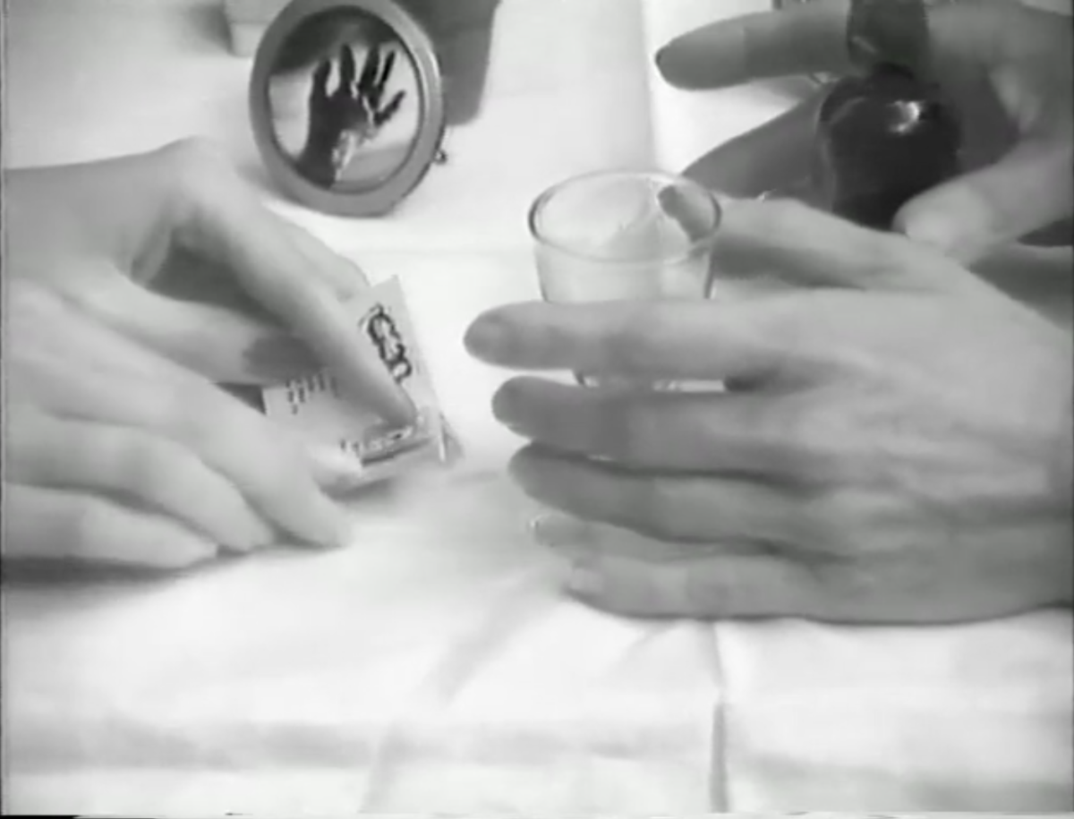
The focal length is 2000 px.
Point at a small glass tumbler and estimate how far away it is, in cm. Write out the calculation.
Position in the image: (617, 268)
Endpoints: (568, 549), (639, 171)
Apparent span = √((639 − 568)² + (549 − 171)²) = 385 px
Real span ≈ 10.0 cm
Depth = focal length × real span ÷ apparent span = 2000 × 10.0 ÷ 385 = 51.9 cm
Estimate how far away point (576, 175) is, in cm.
52.9
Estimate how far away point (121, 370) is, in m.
0.520
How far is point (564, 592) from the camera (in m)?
0.520
